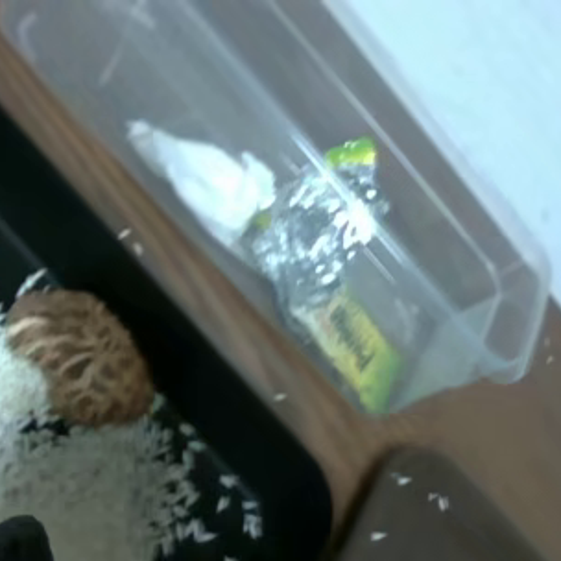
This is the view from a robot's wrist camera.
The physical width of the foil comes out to 5.3 cm.
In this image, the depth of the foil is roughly 33.6 cm.
